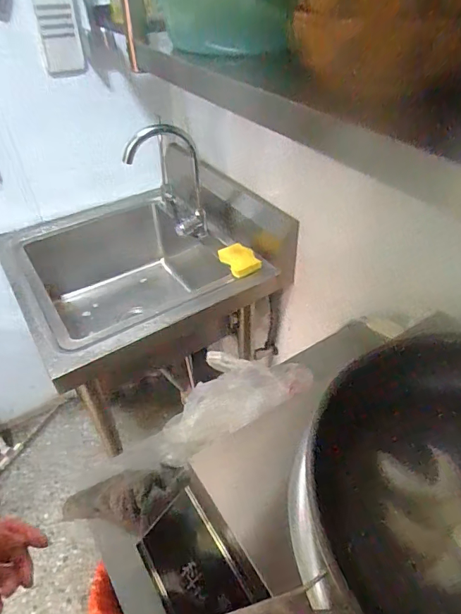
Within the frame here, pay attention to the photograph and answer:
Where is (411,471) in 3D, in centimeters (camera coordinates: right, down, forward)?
(17.5, 16.0, 40.1)

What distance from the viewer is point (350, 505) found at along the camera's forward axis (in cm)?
38.8

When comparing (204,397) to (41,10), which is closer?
(204,397)

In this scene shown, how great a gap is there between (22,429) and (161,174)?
3.432 ft

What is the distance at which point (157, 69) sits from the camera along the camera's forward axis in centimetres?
77.7

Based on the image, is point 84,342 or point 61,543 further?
point 61,543

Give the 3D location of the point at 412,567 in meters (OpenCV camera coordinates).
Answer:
(0.156, 0.223, 0.354)

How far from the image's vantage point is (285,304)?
1.130m

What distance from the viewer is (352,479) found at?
400mm

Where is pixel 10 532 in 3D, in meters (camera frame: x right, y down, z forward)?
(-0.211, 0.217, 0.397)

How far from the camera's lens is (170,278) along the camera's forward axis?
131.5cm

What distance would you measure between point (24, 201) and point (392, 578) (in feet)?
3.901

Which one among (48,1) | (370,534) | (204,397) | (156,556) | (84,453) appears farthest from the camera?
(84,453)

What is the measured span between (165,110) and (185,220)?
269 mm

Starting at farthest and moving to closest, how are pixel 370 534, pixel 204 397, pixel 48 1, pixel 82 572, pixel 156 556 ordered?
1. pixel 82 572
2. pixel 48 1
3. pixel 204 397
4. pixel 156 556
5. pixel 370 534

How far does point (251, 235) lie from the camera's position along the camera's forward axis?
3.501ft

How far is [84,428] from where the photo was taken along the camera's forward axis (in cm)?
151.1

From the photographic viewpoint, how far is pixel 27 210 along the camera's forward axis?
1122 millimetres

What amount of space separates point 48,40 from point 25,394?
1.107 m

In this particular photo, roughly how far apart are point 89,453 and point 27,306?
777 millimetres

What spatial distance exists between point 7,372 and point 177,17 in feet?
3.983

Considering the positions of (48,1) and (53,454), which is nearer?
(48,1)

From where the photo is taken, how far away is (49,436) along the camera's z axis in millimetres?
1482
